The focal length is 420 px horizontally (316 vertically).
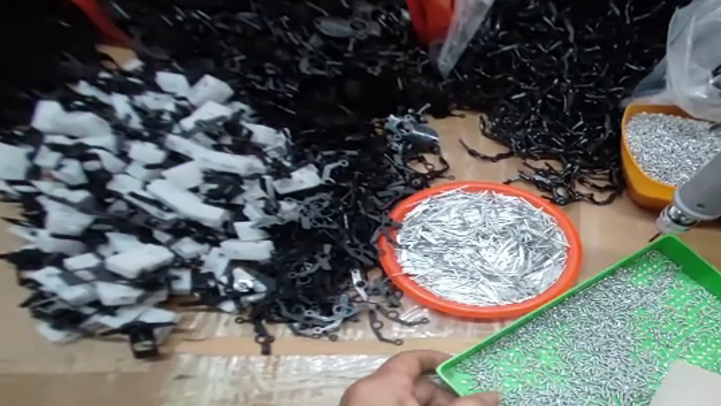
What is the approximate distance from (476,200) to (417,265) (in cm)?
9.1

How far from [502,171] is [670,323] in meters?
0.242

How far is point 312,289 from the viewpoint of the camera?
0.321 meters

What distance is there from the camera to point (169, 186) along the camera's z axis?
0.365 meters

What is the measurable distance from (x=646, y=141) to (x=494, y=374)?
0.989ft

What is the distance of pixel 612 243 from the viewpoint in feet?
1.112

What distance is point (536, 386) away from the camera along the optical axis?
242 mm

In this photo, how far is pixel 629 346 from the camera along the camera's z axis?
251 mm

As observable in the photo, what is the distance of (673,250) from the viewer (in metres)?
0.301

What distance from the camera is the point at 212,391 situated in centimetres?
29.8

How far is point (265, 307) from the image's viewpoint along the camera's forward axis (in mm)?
334

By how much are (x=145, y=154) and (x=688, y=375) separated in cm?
39.6

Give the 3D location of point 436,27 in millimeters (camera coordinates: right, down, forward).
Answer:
(71, -193, 438)

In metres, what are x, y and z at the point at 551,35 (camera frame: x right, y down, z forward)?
(0.174, -0.204, 0.429)

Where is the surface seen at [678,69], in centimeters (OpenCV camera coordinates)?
(23.8, -14.5, 31.9)

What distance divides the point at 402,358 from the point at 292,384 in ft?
0.294

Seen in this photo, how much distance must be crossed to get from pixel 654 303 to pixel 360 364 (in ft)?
0.781

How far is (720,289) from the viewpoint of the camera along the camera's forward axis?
272mm
